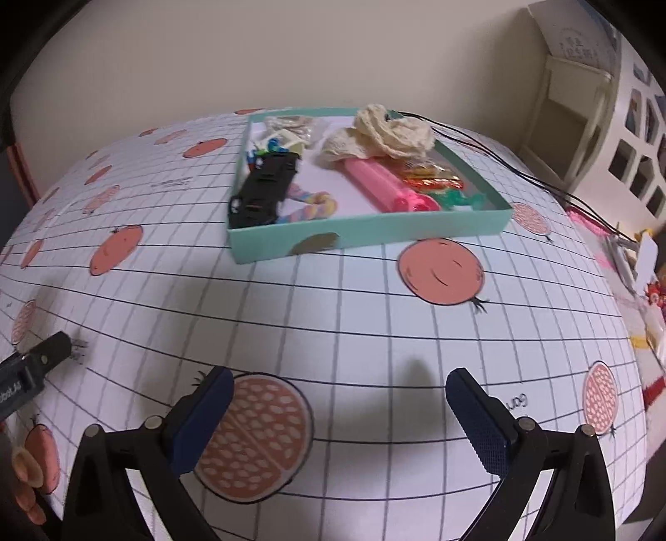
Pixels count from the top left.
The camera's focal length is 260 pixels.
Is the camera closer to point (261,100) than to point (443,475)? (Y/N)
N
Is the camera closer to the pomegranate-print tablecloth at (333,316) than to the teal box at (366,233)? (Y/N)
Y
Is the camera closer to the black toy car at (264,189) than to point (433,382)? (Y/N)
N
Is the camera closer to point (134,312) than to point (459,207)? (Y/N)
Y
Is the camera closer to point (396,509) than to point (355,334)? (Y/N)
Y
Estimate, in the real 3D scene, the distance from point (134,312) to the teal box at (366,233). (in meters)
0.171
